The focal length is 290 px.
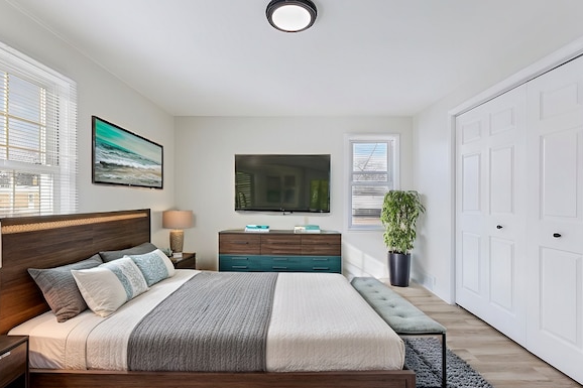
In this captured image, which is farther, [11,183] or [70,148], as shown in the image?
[70,148]

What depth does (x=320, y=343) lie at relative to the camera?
156 cm

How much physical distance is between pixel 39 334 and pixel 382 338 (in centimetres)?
194

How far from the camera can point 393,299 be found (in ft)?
7.72

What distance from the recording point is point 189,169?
4.50 m

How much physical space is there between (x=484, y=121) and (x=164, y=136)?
13.1ft

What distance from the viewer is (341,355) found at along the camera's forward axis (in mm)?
1552

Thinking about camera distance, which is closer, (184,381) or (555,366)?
(184,381)

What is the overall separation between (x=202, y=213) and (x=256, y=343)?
320 centimetres

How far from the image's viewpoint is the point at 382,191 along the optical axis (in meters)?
4.51

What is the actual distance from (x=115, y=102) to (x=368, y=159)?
341 cm

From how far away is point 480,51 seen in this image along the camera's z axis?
247 cm

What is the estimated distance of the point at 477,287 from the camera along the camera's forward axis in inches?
118

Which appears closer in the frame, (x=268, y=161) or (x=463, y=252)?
(x=463, y=252)

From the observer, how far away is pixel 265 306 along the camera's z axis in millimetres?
1984

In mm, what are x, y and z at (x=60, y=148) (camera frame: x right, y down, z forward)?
(-1819, -355, 2295)

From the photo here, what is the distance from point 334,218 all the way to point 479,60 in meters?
2.62

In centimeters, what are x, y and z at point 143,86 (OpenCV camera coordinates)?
(-166, -121, 329)

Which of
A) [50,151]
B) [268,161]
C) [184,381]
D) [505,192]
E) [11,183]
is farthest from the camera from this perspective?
[268,161]

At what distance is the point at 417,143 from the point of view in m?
4.35

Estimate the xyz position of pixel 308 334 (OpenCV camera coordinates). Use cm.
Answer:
(9, 78, 159)

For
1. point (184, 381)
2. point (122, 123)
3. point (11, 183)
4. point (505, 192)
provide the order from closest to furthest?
1. point (184, 381)
2. point (11, 183)
3. point (505, 192)
4. point (122, 123)

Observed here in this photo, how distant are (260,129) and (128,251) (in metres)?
2.57
